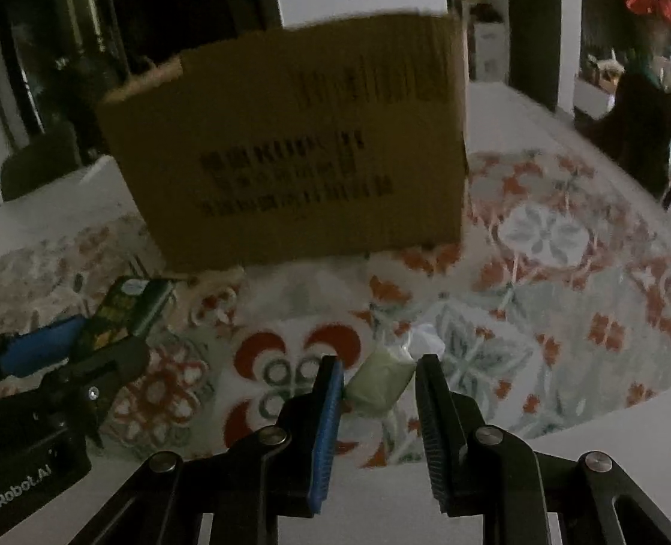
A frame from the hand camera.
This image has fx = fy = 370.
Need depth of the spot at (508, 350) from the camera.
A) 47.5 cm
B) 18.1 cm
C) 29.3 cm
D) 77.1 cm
B)
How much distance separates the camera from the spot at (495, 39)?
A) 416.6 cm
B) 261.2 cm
B)
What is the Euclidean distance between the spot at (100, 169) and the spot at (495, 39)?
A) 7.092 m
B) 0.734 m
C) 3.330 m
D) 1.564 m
C)
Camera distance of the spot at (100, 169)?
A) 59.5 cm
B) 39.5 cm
A)
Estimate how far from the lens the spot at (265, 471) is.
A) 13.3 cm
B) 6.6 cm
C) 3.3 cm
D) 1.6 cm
B)
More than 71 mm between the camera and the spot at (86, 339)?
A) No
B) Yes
B)
